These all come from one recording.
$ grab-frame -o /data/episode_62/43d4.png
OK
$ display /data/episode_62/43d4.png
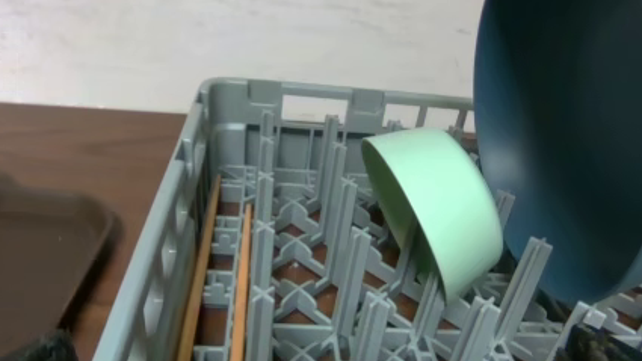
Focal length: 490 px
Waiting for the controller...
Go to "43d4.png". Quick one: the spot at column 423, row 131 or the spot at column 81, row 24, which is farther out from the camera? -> The spot at column 81, row 24
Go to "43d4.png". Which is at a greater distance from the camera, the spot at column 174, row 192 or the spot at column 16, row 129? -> The spot at column 16, row 129
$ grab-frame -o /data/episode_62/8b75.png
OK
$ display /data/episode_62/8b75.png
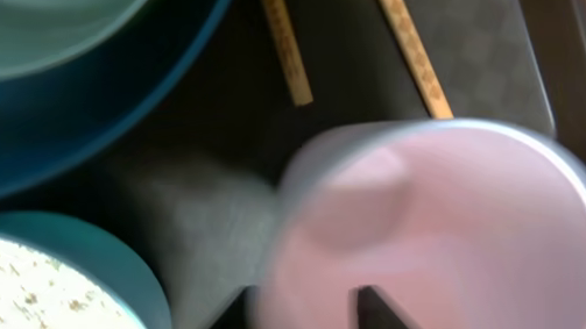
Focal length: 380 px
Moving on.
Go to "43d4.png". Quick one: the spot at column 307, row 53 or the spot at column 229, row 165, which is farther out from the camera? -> The spot at column 307, row 53
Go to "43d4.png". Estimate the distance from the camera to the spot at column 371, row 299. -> 22.4 centimetres
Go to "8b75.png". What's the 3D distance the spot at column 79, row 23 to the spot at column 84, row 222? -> 7.2 centimetres
